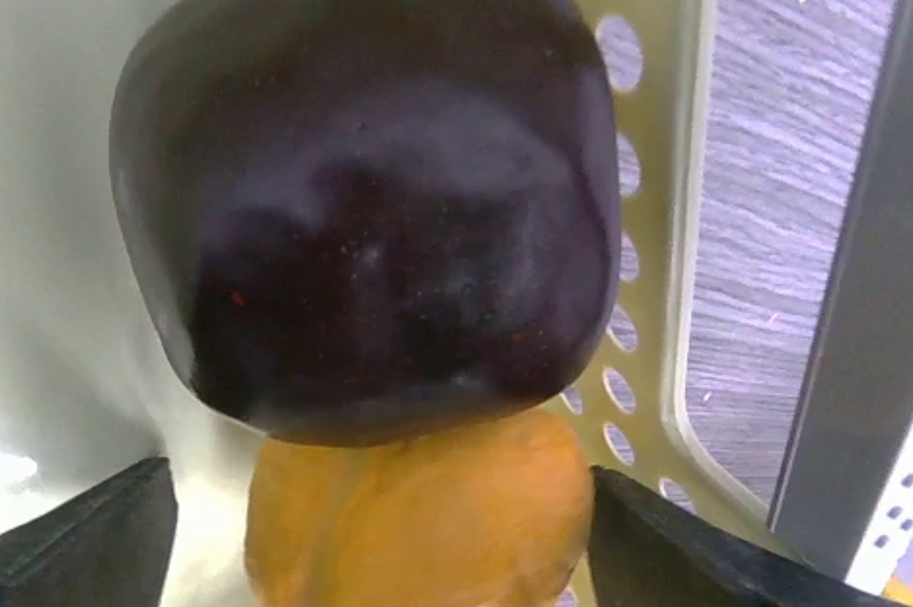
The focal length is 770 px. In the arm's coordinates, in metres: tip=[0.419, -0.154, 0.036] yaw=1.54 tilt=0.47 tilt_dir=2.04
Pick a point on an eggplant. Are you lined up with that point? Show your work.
Eggplant: pixel (368, 195)
Where the gripper would land: (376, 475)
Gap right in the picture ~ -0.016 m
Gap up in the picture ~ 0.075 m
Picture right, in the arm's axes = (cos(yaw), sin(yaw)) = (cos(1.54), sin(1.54)) = (0.031, 1.000)
Picture up, in the arm's axes = (-sin(yaw), cos(yaw)) = (-1.000, 0.031)
Move = gap right * picture right + gap up * picture up = -0.016 * (0.031, 1.000) + 0.075 * (-1.000, 0.031) = (-0.075, -0.014) m
Goal = tip + move = (0.419, -0.154) + (-0.075, -0.014) = (0.344, -0.168) m
Distance to move = sqrt((-0.075)**2 + (-0.014)**2) = 0.076 m
Lined up (within 0.02 m)? 0.076 >= 0.02, so no
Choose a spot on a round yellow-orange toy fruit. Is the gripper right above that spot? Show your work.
Round yellow-orange toy fruit: pixel (411, 561)
Where the gripper would land: (376, 475)
Gap right in the picture ~ -0.010 m, ignoring height (the point only appears right of the landing spot because of the viewpoint)
Gap up in the picture ~ 0.020 m, ignoring height (the point only appears below the landing spot because of the viewpoint)
Picture right, in the arm's axes = (cos(yaw), sin(yaw)) = (cos(1.54), sin(1.54)) = (0.031, 1.000)
Picture up, in the arm's axes = (-sin(yaw), cos(yaw)) = (-1.000, 0.031)
Move = gap right * picture right + gap up * picture up = -0.010 * (0.031, 1.000) + 0.020 * (-1.000, 0.031) = (-0.020, -0.009) m
Goal = tip + move = (0.419, -0.154) + (-0.020, -0.009) = (0.399, -0.163) m
Distance to move = sqrt((-0.020)**2 + (-0.009)**2) = 0.022 m
Lined up (within 0.02 m)? 0.022 >= 0.02, so no
